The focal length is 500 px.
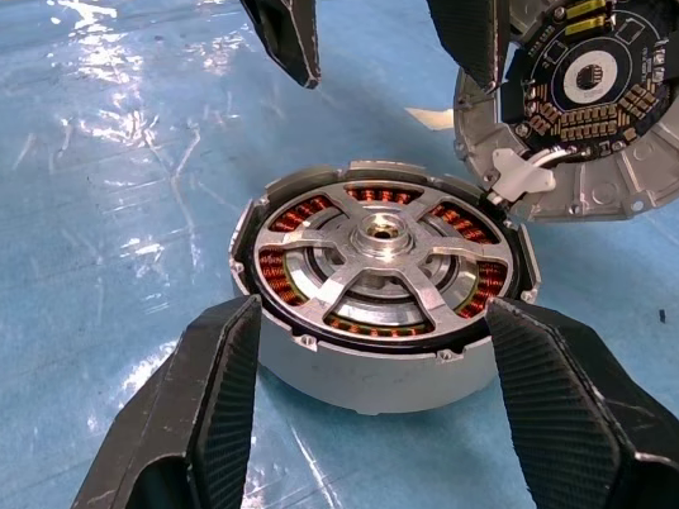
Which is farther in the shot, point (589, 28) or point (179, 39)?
point (179, 39)

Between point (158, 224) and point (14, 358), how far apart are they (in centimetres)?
7.9

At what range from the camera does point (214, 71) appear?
0.33 meters

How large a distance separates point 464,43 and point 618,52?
45 millimetres

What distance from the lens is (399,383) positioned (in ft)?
0.43

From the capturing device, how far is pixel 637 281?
0.21 m

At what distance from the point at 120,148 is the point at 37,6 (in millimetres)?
240

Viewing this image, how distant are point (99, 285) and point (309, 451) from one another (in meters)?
0.11

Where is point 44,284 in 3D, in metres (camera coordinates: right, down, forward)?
(-0.116, 0.012, 0.190)

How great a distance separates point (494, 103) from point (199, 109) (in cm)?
18.0

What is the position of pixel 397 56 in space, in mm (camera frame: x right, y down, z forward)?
(42, -144, 369)

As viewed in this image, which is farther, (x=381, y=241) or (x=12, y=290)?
(x=12, y=290)

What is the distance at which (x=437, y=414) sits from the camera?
0.16m

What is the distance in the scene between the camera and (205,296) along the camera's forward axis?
0.19 metres

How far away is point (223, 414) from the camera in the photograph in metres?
0.07

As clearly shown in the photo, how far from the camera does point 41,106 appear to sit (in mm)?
286

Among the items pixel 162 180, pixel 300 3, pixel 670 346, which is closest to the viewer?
pixel 300 3

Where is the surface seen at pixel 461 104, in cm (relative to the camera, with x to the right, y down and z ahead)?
(4.5, -5.6, 18.9)

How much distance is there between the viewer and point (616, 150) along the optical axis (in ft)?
0.51

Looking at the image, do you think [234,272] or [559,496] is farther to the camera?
[234,272]

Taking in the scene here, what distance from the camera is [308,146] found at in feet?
0.90

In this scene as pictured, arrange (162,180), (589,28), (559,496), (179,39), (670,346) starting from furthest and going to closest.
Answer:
1. (179,39)
2. (162,180)
3. (670,346)
4. (589,28)
5. (559,496)

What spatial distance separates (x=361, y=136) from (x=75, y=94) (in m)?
0.18
